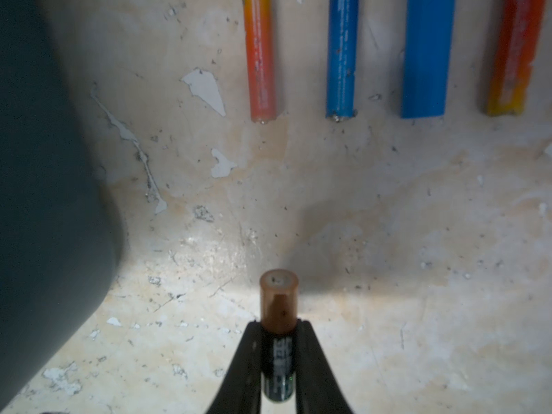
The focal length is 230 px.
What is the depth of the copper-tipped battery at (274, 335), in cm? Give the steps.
Real size ~ 1.1 cm
Edge pixels: (262, 335), (294, 335)
Size in pixels = 294 - 262 = 32 px
Distance = focal length * real size / size in pixels = 230 * 1.1 / 32 = 7.9 cm
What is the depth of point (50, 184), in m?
0.08
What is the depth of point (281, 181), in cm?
10.1
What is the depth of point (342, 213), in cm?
10.3
